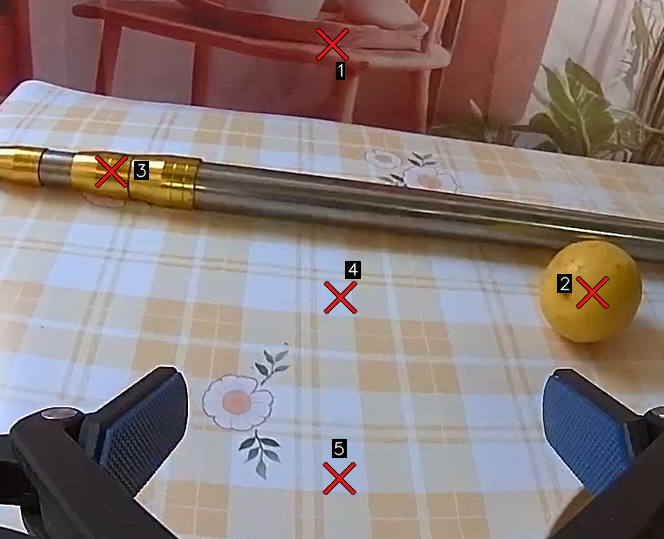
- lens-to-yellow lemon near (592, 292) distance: 31.6 cm.
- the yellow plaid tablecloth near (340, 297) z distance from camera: 35.2 cm.
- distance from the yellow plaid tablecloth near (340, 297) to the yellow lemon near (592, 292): 13.2 cm.
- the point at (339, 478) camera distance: 26.7 cm.
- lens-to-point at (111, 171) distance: 37.4 cm.
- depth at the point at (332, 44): 75.3 cm.
